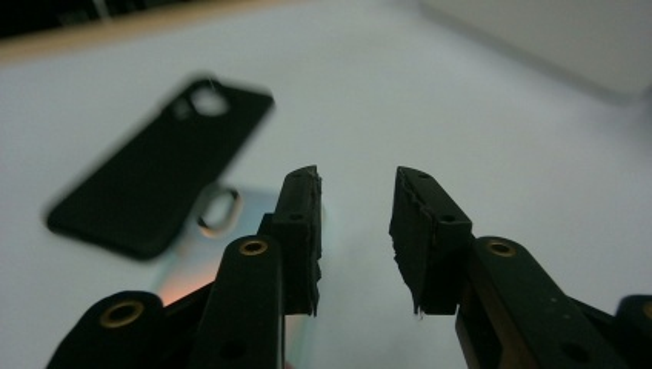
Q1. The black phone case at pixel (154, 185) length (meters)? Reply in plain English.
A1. The longest visible dimension of the black phone case at pixel (154, 185) is 0.145 m.

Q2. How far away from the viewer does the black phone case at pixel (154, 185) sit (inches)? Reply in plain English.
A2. The black phone case at pixel (154, 185) sits 7.5 in from the camera.

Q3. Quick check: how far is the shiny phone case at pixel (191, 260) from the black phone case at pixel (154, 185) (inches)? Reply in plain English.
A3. The distance from the shiny phone case at pixel (191, 260) to the black phone case at pixel (154, 185) is 2.0 in.

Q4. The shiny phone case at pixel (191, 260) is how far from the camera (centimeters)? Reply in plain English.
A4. The camera is separated from the shiny phone case at pixel (191, 260) by 17.1 cm.

